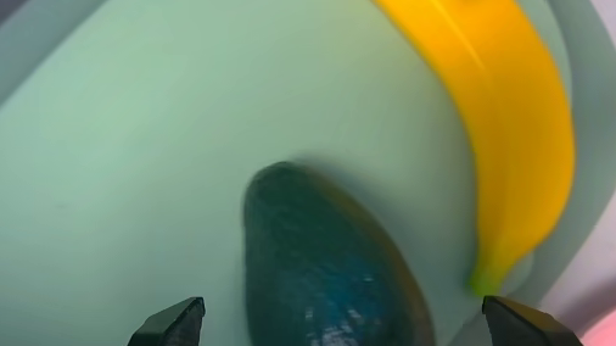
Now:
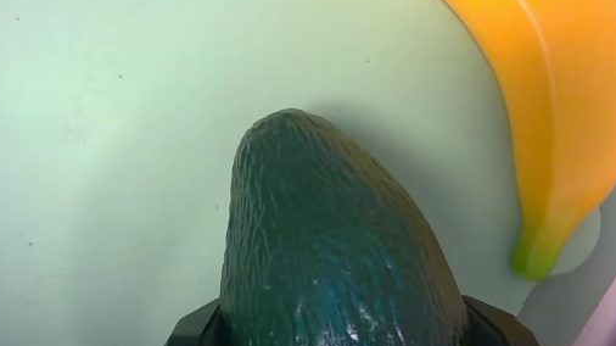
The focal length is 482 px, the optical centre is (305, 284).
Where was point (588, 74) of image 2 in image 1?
[535, 152]
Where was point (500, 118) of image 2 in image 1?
[468, 172]
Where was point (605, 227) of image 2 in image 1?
[537, 264]
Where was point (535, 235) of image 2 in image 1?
[485, 266]
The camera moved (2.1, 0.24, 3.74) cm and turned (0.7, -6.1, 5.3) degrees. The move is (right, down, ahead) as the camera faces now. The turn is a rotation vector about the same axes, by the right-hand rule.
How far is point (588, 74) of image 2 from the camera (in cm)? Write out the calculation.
Match in image 1: (535, 152)
Lens distortion: small
With the camera's turn undone = (535, 152) rotated by (-0.7, 6.1, -5.3) degrees = (587, 127)
Parallax in y = 127 - 74 = 53 px
Pixels from centre = 127 - 284 = -157 px
Depth = (focal length * move down - pixels from centre * move ahead) / parallax = (482 * 0.24 - (-157) * 3.74) / 53 = (115.68 - (-587.18)) / 53 = 702.86 / 53 = 13.3 cm
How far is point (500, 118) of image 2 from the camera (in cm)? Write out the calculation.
Match in image 1: (468, 172)
Lens distortion: small
With the camera's turn undone = (468, 172) rotated by (-0.7, 6.1, -5.3) degrees = (515, 156)
Parallax in y = 156 - 118 = 38 px
Pixels from centre = 156 - 284 = -128 px
Depth = (focal length * move down - pixels from centre * move ahead) / parallax = (482 * 0.24 - (-128) * 3.74) / 38 = (115.68 - (-478.72)) / 38 = 594.4 / 38 = 15.6 cm
